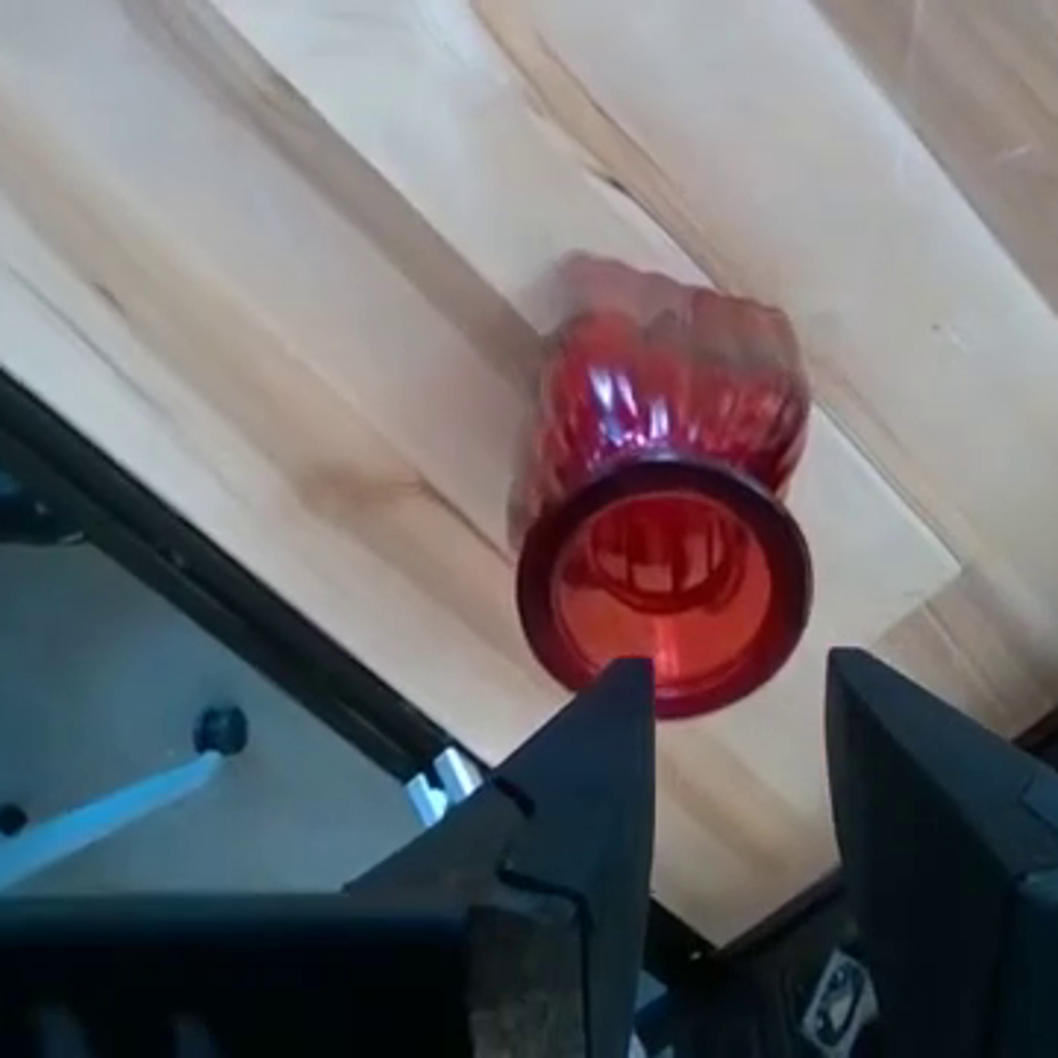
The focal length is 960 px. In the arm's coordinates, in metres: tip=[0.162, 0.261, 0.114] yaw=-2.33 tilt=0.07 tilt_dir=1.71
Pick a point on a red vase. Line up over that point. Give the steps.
Red vase: at (662, 574)
Where the gripper would land: (737, 621)
Error right in the picture: about -0.011 m
Error up in the picture: about 0.004 m
Picture right, in the arm's axes = (cos(yaw), sin(yaw)) = (cos(-2.33), sin(-2.33)) = (-0.688, -0.725)
Picture up, in the arm's axes = (-sin(yaw), cos(yaw)) = (0.725, -0.688)
Move = error right * picture right + error up * picture up = -0.011 * (-0.688, -0.725) + 0.004 * (0.725, -0.688) = (0.010, 0.005) m
New position = tip + move = (0.162, 0.261) + (0.010, 0.005) = (0.172, 0.266) m
Distance to move = sqrt(0.010^2 + 0.005^2) = 0.011 m
Lined up before moving (within 0.02 m)? 0.011 < 0.02, so yes
